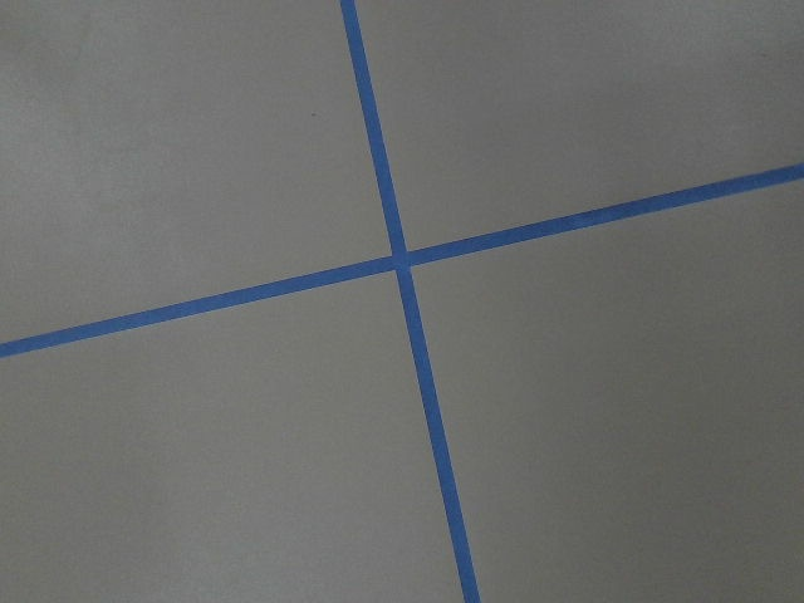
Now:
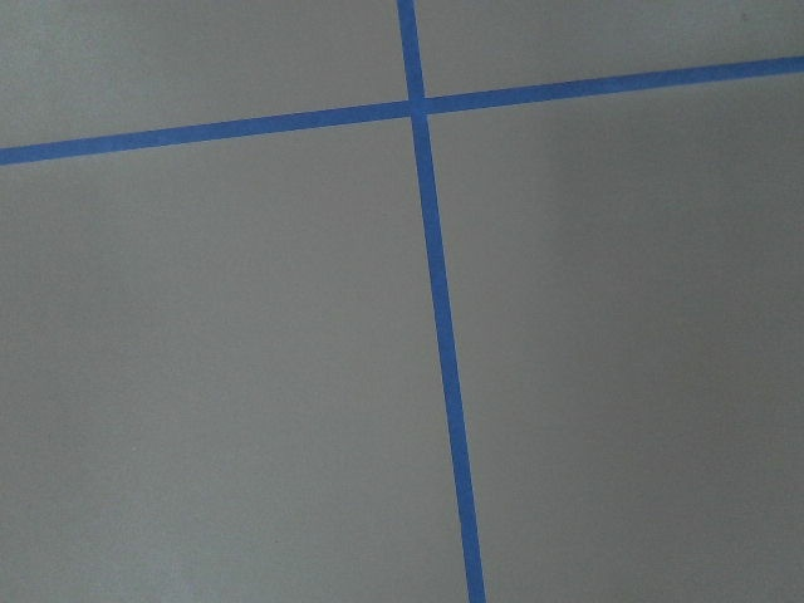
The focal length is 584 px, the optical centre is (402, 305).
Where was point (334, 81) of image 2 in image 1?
[323, 245]
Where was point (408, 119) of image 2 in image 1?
[393, 272]
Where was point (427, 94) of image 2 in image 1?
[409, 249]
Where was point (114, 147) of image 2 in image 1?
[137, 322]
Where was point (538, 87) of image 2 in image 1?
[508, 231]
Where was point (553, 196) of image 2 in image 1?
[533, 330]
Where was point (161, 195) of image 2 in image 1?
[179, 361]
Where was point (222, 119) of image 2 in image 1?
[228, 289]
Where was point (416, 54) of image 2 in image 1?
[393, 213]
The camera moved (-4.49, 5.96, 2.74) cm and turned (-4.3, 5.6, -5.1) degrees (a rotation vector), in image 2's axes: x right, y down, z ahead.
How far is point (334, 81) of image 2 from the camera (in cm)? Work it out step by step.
In image 1: (323, 245)
Lens distortion: small
Without the rotation = (323, 245) rotated by (4.3, -5.6, 5.1) degrees = (271, 189)
Parallax in y = 189 - 81 = 108 px
Pixels from centre = 189 - 305 = -116 px
Depth = (focal length * move down - pixels from centre * move ahead) / parallax = (584 * 5.96 - (-116) * 2.74) / 108 = (3480.64 - (-317.84)) / 108 = 3798.48 / 108 = 35.2 cm
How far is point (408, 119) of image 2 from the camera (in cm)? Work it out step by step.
In image 1: (393, 272)
Lens distortion: small
Without the rotation = (393, 272) rotated by (4.3, -5.6, 5.1) degrees = (340, 224)
Parallax in y = 224 - 119 = 105 px
Pixels from centre = 224 - 305 = -81 px
Depth = (focal length * move down - pixels from centre * move ahead) / parallax = (584 * 5.96 - (-81) * 2.74) / 105 = (3480.64 - (-221.94)) / 105 = 3702.58 / 105 = 35.3 cm
